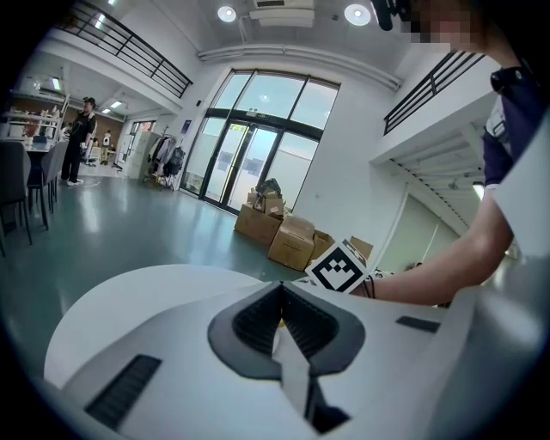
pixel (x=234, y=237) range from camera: 2.1 metres
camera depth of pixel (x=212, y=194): 3.3 metres
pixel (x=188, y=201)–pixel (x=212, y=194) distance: 0.7 metres
